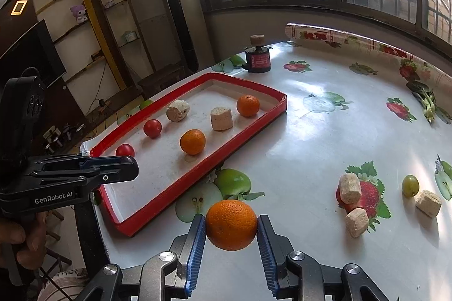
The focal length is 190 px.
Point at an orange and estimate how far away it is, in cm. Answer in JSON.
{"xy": [231, 224], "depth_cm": 11.0}
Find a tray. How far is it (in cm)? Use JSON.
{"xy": [194, 180], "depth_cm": 22.0}
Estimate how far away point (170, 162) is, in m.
0.262
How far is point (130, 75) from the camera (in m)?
1.678
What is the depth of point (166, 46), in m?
1.692
